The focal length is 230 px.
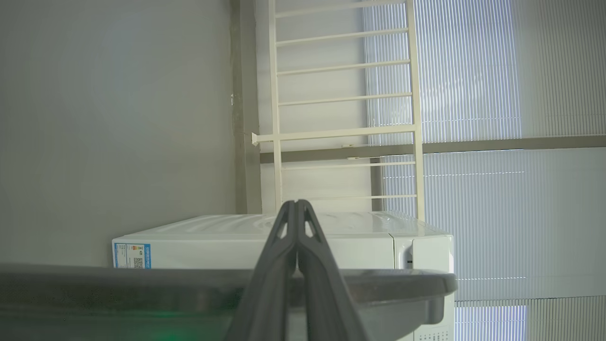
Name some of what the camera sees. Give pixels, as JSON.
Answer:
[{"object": "washing machine", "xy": [331, 245]}, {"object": "white ladder-like rack", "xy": [346, 99]}]

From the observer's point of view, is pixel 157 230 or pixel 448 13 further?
pixel 448 13

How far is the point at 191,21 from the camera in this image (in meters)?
0.828

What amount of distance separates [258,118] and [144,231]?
79.7cm

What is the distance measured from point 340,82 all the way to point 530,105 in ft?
3.072

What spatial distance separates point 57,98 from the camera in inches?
17.14

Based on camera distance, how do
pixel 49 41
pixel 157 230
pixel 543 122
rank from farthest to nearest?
pixel 543 122
pixel 157 230
pixel 49 41

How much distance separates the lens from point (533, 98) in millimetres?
1075

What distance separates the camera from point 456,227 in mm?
1119

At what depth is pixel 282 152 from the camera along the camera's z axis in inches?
48.25

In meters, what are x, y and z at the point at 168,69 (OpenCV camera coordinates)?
(-0.418, -0.302, 0.721)

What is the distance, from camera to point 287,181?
122.1 cm

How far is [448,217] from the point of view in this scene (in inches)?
44.14

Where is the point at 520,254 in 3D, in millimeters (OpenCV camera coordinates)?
(1096, 449, 1101)

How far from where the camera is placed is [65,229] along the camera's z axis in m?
0.446

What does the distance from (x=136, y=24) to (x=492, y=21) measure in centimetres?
152.4

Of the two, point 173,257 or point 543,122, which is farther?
point 543,122

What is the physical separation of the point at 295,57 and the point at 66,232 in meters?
1.114
